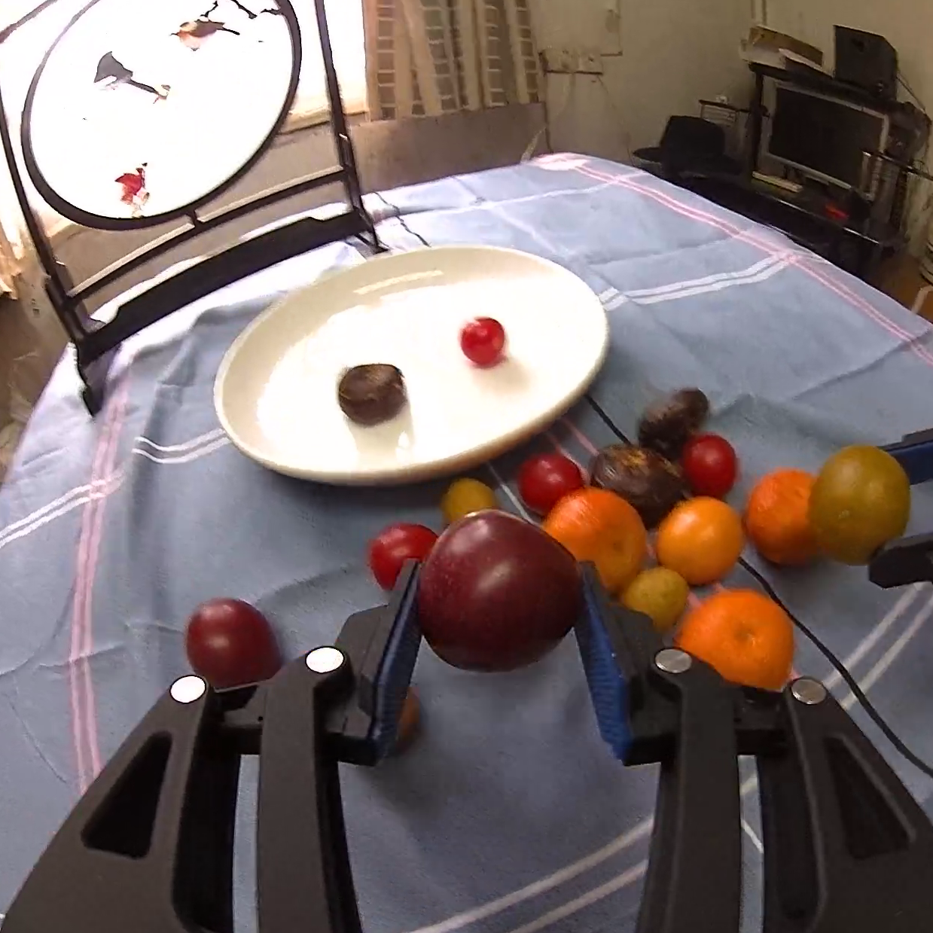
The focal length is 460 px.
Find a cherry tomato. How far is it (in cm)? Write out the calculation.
Location: (400, 543)
Opposite edges: (372, 574), (422, 525)
Size in the image = √((422 − 372)² + (574 − 525)²) = 70 px
Real size ≈ 2.9 cm
Depth = focal length × real size ÷ size in the image = 460 × 2.9 ÷ 70 = 19.1 cm
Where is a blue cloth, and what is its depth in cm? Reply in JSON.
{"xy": [510, 828], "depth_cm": 12.1}
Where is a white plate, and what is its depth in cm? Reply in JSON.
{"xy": [400, 309], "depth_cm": 35.0}
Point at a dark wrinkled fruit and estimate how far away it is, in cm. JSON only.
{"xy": [669, 421], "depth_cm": 20.9}
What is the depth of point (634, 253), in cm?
41.6
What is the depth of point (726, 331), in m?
0.313
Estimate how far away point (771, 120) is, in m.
1.022
